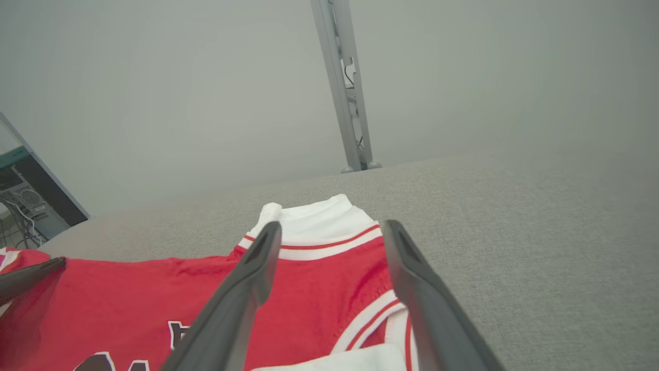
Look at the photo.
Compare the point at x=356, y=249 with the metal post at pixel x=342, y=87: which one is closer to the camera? The point at x=356, y=249
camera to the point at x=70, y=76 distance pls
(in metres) ~0.628 metres
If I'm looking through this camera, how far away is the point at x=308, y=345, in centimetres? ~17.9 centimetres
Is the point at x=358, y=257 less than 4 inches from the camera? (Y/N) N
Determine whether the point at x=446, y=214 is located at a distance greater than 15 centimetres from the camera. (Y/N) Y
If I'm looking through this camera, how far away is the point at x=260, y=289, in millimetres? ~80 millimetres
